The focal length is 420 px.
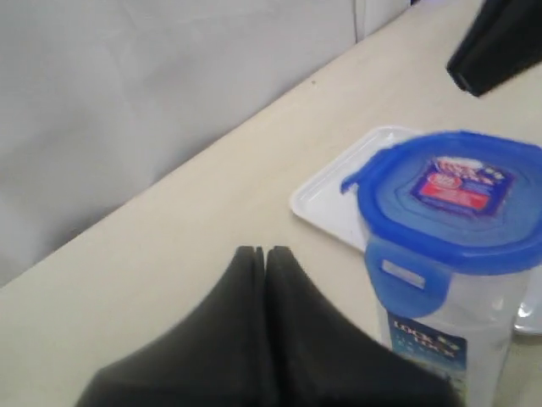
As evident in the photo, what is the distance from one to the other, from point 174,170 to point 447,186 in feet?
1.448

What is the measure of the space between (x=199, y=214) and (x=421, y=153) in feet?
1.053

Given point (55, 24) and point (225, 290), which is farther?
point (55, 24)

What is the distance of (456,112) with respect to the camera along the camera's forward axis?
0.528 metres

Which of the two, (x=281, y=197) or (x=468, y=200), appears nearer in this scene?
(x=468, y=200)

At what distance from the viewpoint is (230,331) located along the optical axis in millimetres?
72

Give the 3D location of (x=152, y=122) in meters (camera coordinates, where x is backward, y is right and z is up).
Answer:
(-0.546, -0.152, 0.080)

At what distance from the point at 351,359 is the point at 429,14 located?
865 millimetres

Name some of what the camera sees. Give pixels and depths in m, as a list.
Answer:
- lid (452, 199): 0.178 m

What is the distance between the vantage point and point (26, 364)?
1.231ft

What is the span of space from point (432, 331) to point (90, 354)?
300mm

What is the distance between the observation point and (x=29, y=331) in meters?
0.404

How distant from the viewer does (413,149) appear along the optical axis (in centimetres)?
21.1

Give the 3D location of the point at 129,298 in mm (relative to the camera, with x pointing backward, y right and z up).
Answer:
(-408, -137, -111)

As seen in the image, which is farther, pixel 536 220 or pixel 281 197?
pixel 281 197

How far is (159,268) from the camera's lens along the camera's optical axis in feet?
1.409

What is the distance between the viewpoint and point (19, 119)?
436mm

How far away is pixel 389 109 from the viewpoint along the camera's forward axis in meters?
0.568
